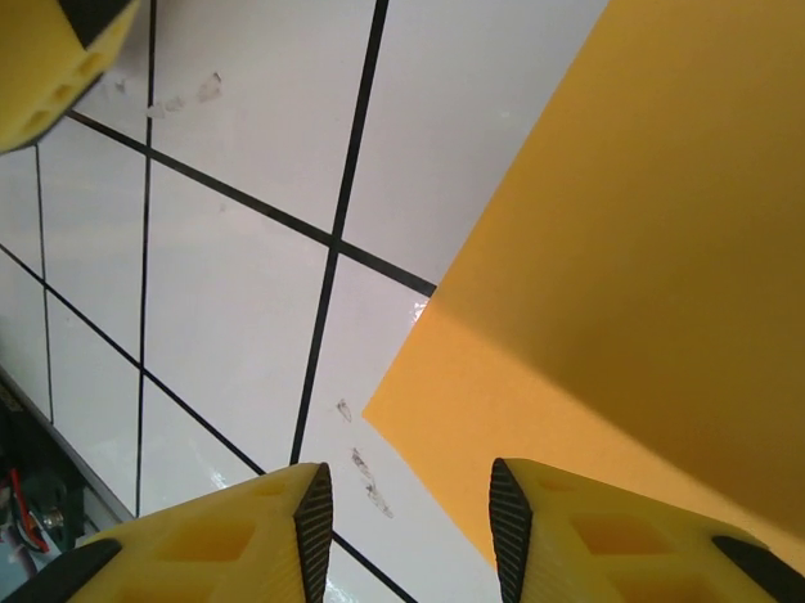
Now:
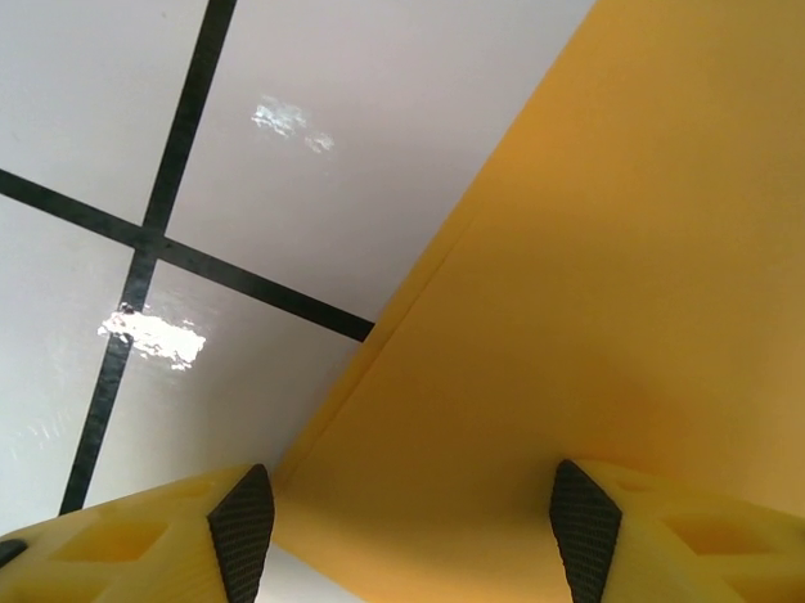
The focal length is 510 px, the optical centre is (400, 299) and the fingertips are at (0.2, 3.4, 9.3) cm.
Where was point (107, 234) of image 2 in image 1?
[316, 239]
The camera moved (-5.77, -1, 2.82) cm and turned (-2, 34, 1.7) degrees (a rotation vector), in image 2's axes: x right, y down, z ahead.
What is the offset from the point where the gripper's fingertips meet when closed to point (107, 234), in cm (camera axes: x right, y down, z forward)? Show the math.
Match in image 1: (316, 239)
Lens distortion: small
Corrected for the turn = (316, 239) rotated by (2, -34, -1.7) degrees = (-87, 204)
Disparity in x = -87 - 107 = -194 px
Pixels from centre = -87 - 400 = -487 px
Depth = (focal length * move right - pixels from centre * move ahead) / disparity = (510 * (-5.77) - (-487) * 2.82) / (-194) = (-2942.7 - (-1373.34)) / (-194) = -1569.36 / (-194) = 8.1 cm
Right of the camera = (x - centre x) * depth / focal length = (107 - 400) * 8.1 / 510 = -4.7 cm
Down from the camera = (y - centre y) * depth / focal length = (234 - 299) * 8.1 / 510 = -1.0 cm
Offset = (right, down, depth) - fingertips = (-4.7, -1.0, 8.1) - (0.2, 3.4, 9.3) = (-4.9, -4.4, -1.2) cm
Between the fingers? no
